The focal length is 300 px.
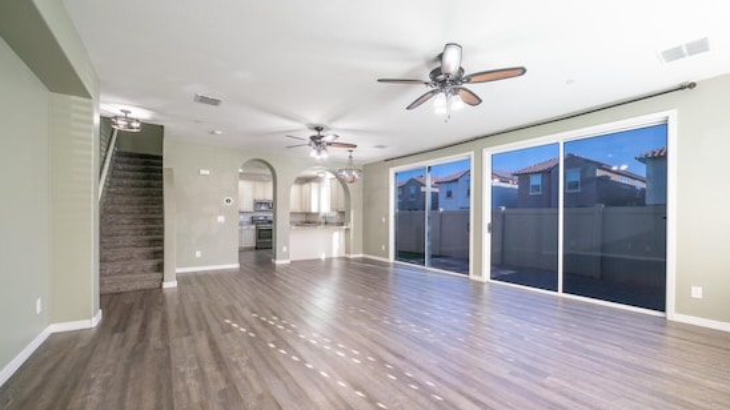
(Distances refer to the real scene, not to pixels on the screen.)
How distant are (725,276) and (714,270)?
0.09 metres

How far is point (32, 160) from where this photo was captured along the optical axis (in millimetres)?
2843

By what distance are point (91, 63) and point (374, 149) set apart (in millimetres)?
4892

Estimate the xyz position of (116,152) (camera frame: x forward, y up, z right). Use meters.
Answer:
(6.97, 1.14, -5.43)

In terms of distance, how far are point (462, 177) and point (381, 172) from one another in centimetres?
248

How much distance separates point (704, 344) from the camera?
279cm

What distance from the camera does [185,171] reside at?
6714 mm

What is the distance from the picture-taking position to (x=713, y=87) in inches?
129

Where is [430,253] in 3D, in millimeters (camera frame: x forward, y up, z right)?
(7329, -1206, 1638)

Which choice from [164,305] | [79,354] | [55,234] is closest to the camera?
[79,354]

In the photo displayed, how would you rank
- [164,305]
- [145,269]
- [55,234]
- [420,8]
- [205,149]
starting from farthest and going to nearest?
1. [205,149]
2. [145,269]
3. [164,305]
4. [55,234]
5. [420,8]

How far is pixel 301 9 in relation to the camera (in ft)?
7.74

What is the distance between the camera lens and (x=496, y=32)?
2525mm

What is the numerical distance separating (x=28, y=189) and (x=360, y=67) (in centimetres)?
318

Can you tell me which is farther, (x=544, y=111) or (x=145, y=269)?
(x=145, y=269)

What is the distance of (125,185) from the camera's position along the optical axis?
635cm

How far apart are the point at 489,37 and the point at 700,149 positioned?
2.99 meters

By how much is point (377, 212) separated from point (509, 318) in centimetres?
532

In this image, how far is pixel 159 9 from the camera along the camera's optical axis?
8.00ft

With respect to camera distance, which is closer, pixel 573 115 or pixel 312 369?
pixel 312 369

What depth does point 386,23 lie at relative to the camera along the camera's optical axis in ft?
8.11

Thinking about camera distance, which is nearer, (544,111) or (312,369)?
(312,369)

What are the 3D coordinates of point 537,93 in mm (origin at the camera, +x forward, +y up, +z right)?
(3754, 1387, 2175)
